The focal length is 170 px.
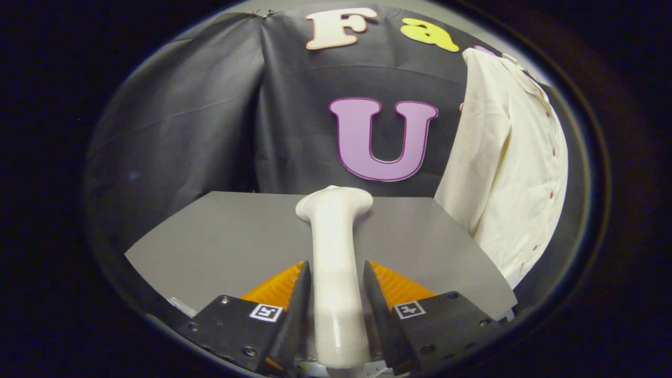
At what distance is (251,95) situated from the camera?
364 mm

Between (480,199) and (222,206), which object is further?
(222,206)

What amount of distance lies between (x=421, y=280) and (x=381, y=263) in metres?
0.046

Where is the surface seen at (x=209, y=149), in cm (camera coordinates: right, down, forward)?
(-33.2, -13.6, 33.1)

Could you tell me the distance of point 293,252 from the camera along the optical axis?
0.566ft

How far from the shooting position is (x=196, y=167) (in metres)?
0.316

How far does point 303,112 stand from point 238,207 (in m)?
0.388

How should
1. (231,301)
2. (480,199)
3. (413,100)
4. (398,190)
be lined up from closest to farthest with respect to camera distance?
(231,301), (480,199), (413,100), (398,190)

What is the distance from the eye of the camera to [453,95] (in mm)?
362

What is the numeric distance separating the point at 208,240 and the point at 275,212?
121 millimetres

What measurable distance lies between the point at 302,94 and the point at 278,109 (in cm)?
9.3

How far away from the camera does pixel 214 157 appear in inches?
13.73

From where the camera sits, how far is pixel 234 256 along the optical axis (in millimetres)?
155

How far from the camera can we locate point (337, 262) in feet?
0.423

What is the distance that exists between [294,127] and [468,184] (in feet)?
1.652

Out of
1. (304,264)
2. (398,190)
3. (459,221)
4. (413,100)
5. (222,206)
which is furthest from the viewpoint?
(398,190)

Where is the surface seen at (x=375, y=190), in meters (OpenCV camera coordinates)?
(0.122, -0.019, 0.572)

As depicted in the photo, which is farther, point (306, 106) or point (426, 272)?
point (306, 106)

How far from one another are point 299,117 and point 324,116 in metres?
0.079

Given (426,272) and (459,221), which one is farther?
(459,221)

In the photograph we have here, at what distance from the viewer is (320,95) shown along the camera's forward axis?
44.8cm

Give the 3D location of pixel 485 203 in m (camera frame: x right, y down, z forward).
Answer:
(0.202, 0.012, 0.174)

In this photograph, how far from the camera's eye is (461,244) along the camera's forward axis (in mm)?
172
